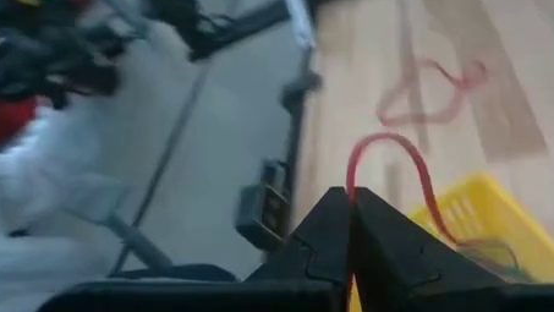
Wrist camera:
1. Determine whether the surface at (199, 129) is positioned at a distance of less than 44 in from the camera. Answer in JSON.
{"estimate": false}
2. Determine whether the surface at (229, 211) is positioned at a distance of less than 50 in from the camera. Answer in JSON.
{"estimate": false}
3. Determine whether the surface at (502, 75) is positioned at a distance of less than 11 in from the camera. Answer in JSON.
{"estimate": false}
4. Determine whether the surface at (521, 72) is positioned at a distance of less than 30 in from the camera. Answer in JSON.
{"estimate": true}
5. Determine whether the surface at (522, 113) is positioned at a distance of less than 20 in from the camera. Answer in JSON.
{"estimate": true}
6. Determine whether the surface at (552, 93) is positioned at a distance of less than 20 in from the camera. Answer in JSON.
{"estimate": true}
